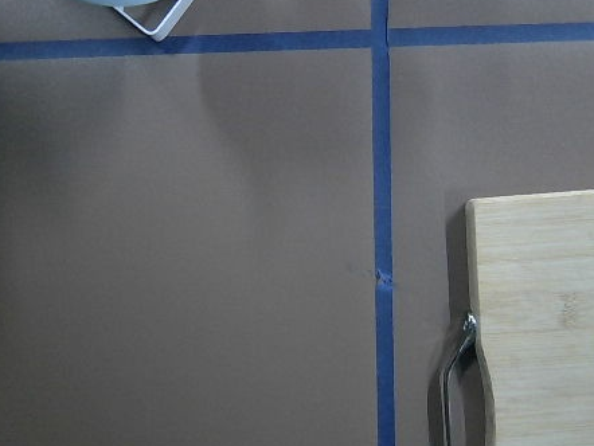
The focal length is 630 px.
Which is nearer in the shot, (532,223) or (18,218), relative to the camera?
(532,223)

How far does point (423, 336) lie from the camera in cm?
33.7

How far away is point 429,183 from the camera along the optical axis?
1.105 ft

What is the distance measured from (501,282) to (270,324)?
0.124 metres

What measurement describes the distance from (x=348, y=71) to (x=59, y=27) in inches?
6.18

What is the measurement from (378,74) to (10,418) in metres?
0.274

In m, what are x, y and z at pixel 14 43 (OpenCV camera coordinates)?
(-0.152, -0.096, 0.343)

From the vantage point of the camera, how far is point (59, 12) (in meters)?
0.343

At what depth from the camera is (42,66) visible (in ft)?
1.123

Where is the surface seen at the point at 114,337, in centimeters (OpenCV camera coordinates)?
(-9.9, 6.3, 34.0)

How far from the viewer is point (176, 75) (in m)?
0.341

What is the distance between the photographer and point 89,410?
340 millimetres

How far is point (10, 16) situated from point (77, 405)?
21.3cm

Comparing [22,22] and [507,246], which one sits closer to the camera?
[507,246]

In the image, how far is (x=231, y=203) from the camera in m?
0.339

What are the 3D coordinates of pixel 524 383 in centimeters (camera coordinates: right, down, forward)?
(11.8, 8.4, 32.0)

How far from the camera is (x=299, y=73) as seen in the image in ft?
1.113

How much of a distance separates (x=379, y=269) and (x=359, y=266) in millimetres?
11

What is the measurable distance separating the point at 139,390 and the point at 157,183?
113 mm

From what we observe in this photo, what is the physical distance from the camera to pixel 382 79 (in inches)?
13.30
